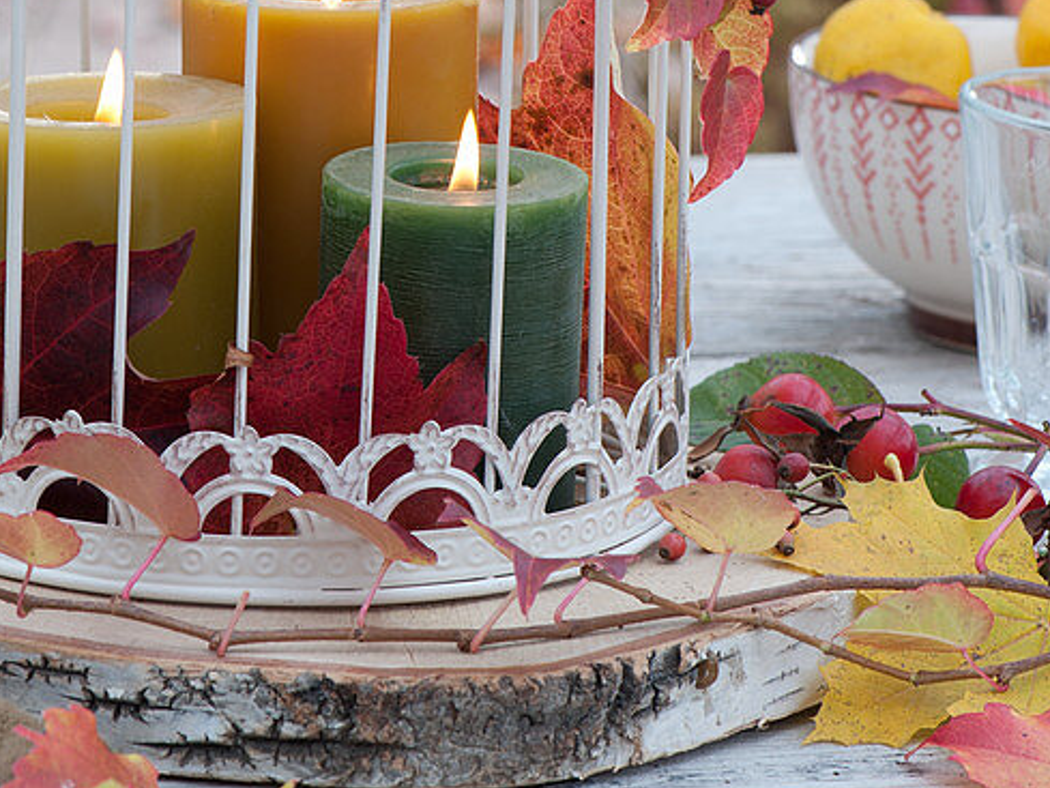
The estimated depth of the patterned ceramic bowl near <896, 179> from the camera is 107.1 cm.
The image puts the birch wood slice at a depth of 83.8 cm.
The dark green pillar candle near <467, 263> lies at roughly 87.3 cm from the camera.
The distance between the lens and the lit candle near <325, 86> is 91.1 cm.
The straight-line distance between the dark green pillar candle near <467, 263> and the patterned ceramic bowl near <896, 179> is 24.2 cm.
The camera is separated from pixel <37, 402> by 89.1 cm.
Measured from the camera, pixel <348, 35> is 90.8 cm away.
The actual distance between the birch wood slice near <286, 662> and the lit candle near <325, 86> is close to 15.2 cm.
